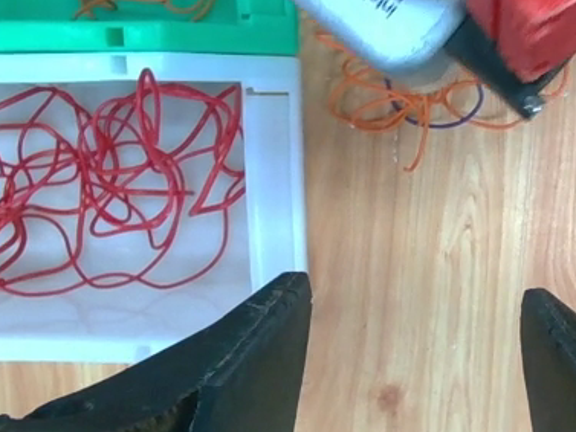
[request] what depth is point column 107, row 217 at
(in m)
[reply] 0.345 m.
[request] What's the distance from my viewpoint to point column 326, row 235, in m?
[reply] 0.332 m.
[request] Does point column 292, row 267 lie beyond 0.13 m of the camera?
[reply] Yes.
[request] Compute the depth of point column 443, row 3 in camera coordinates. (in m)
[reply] 0.093 m.
